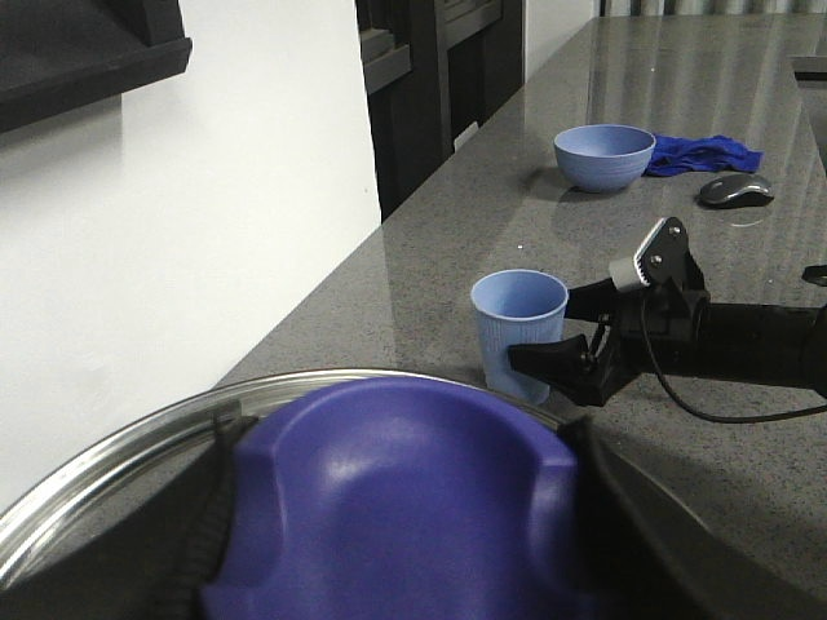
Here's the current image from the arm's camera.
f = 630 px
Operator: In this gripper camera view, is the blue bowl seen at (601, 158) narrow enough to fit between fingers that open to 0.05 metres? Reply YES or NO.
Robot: NO
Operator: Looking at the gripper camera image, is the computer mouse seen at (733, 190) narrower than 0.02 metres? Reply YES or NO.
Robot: NO
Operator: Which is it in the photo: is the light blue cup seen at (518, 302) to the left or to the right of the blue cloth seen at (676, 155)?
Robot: Left
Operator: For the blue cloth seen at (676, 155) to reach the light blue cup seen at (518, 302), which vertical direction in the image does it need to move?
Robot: Down
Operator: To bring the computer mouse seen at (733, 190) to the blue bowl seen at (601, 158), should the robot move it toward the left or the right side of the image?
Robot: Left
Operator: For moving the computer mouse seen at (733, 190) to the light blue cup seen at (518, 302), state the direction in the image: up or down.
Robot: Down
